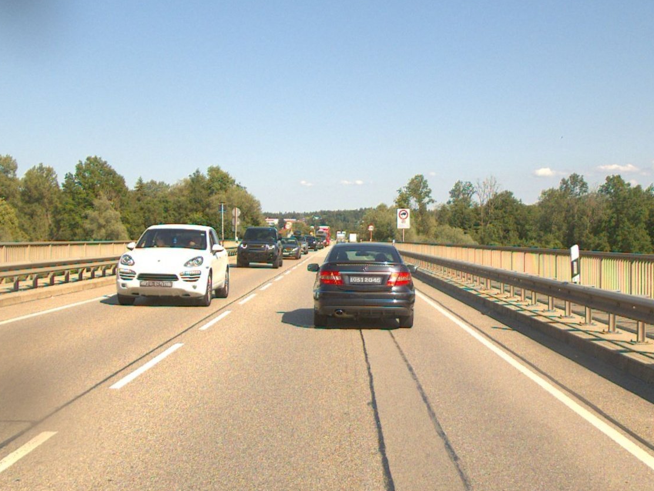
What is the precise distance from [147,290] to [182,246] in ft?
4.19

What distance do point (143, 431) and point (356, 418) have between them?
1747 mm

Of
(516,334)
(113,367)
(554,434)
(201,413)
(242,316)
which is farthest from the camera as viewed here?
(242,316)

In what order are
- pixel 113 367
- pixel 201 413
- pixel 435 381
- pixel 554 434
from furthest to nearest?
pixel 113 367, pixel 435 381, pixel 201 413, pixel 554 434

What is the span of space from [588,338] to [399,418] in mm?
5850

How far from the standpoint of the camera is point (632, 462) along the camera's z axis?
639 centimetres

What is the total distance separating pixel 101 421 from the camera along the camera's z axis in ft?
25.1

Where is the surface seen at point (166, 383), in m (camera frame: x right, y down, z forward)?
(-1.61, 1.32, 9.59)

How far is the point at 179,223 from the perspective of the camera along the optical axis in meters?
22.1

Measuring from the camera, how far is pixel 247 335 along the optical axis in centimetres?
1414

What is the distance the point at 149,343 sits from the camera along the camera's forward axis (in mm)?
13141

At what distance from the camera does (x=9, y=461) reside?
20.9 ft

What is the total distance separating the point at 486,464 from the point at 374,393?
2.77 metres

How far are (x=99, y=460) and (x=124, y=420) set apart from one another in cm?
142

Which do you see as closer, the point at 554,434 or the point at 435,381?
the point at 554,434

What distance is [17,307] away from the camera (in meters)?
18.7

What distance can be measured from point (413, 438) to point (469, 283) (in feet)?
64.4

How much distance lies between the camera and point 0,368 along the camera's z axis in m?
10.4

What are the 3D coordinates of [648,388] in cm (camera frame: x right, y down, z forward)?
(322, 137, 942)

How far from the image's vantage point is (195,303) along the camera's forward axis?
66.9ft

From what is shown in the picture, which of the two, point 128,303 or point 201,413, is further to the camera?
point 128,303

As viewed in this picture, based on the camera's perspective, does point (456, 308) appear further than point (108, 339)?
Yes

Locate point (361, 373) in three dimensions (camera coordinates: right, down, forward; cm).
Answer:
(38, 134, 1041)
